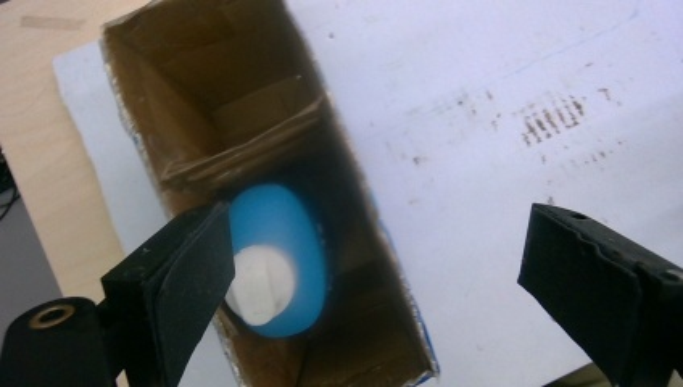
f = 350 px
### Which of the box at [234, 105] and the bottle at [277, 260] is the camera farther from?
The more distant is the box.

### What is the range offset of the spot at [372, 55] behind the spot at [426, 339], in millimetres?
Estimated 182mm.

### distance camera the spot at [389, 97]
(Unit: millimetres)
Its depth is about 358mm.

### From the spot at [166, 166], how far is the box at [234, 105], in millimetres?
Close to 169mm.

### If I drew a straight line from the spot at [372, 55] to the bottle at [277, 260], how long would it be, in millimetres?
Around 273mm.

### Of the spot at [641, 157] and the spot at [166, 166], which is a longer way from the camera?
The spot at [641, 157], it's more distant.

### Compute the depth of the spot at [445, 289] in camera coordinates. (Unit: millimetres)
Roughly 348mm.

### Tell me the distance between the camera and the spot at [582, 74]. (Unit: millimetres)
That's 364mm.

